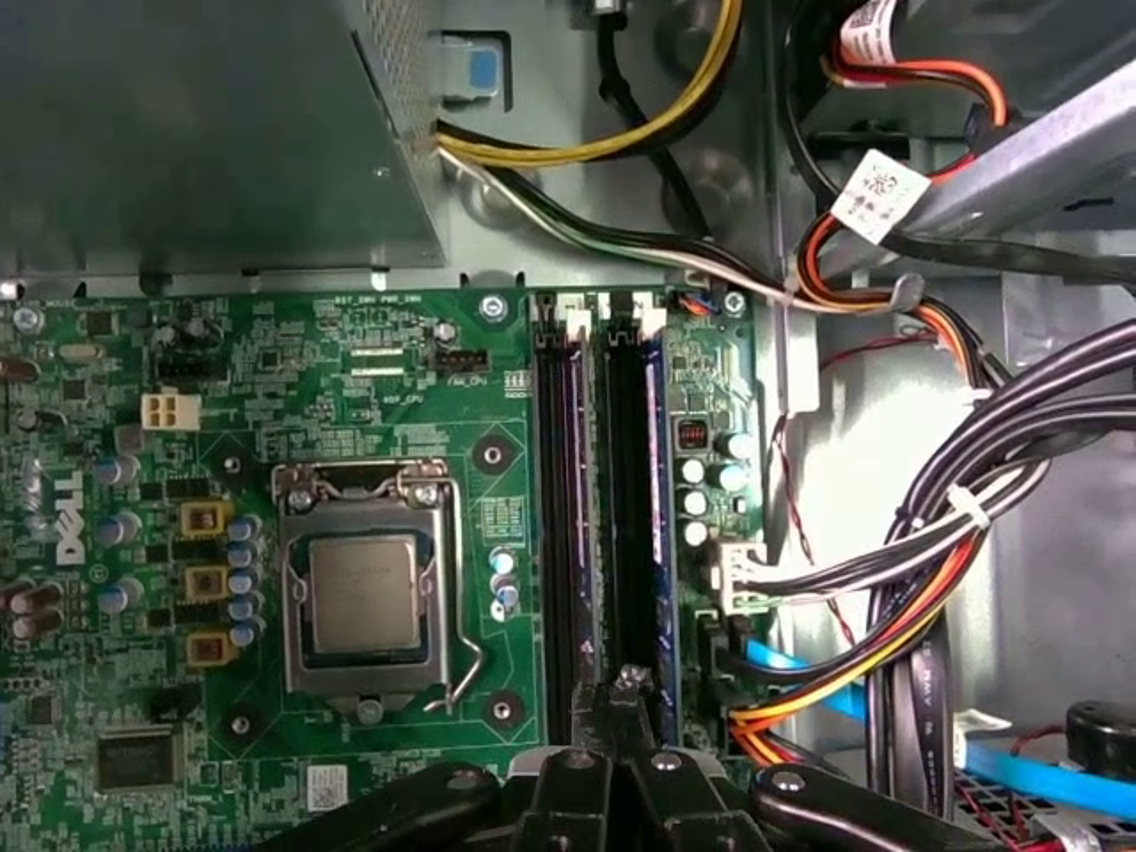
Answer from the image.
**Question:** Okay, and how long is the CPU socket at [364, 551]? I need it in inches.
**Answer:** 2.6 in

**Question:** Width of the CPU socket at [364, 551] please. I need it in inches.
**Answer:** 1.8 in

**Question:** Work out how far the CPU socket at [364, 551] is from the camera's viewpoint. I need it in inches.
**Answer:** 7.9 in

